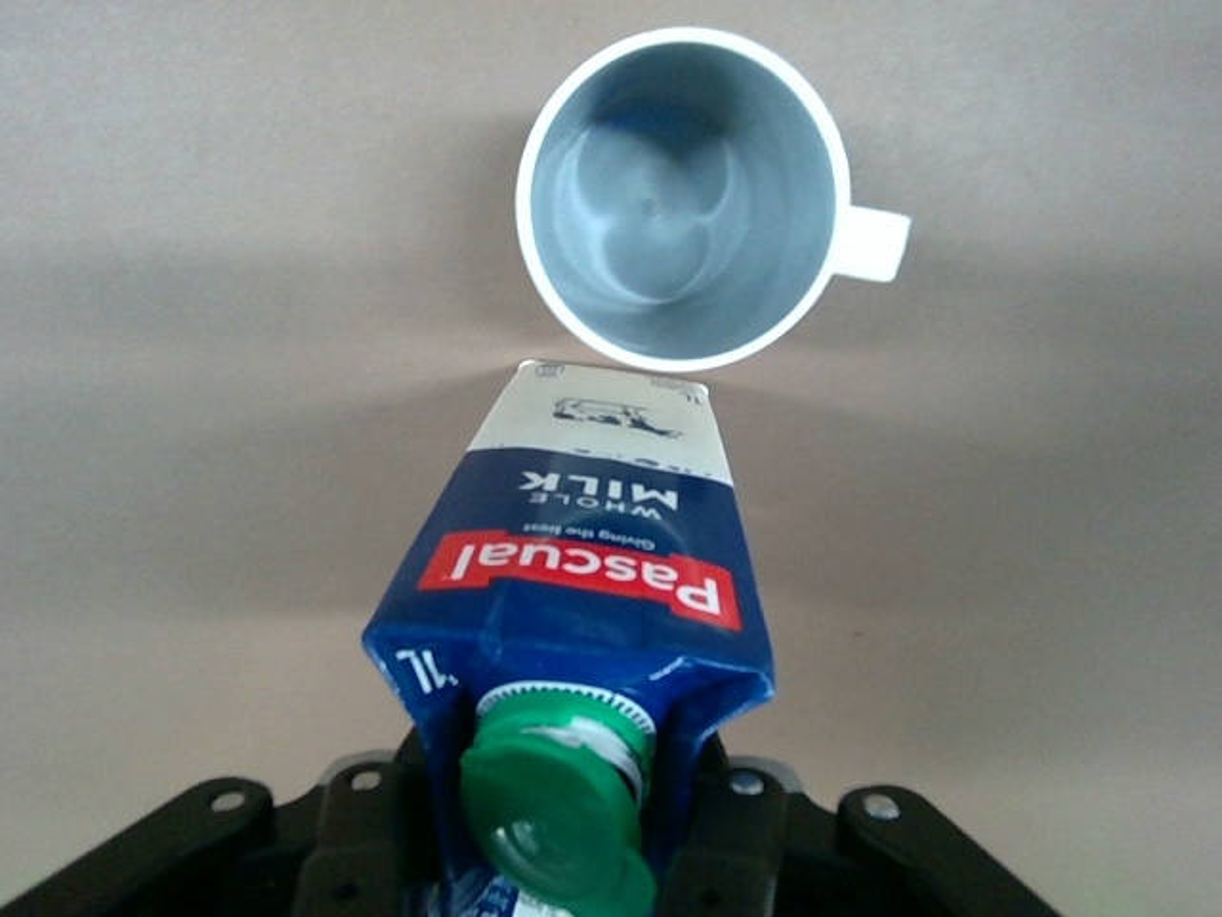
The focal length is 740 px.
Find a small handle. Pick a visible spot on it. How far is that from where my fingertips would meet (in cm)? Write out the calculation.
Where the fingertips would meet: pixel (570, 746), depth ≈ 16.4 cm
Small handle: pixel (871, 237), depth ≈ 19.4 cm
Ahead = object depth − fingertip depth = 19.4 − 16.4 = 3.0 cm
Right of the fingertips ≈ 7.7 cm
Down from the fingertips ≈ -12.3 cm
Total distance = √(ahead² + right² + down²) = √(3.0² + 7.7² + (-12.3)²) = 14.8 cm
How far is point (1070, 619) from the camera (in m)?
0.340
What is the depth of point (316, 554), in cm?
31.7
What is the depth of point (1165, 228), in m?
0.282
